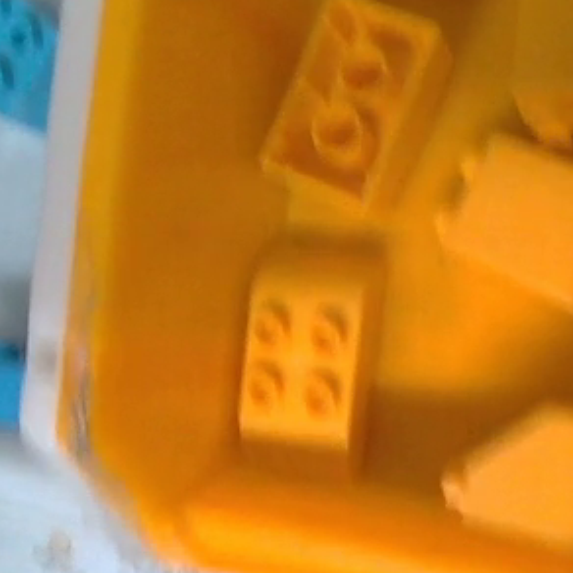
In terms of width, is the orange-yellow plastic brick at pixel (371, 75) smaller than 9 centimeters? yep
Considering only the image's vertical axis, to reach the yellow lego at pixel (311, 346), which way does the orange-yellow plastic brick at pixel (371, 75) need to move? down
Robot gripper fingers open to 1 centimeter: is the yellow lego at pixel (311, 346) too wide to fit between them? yep
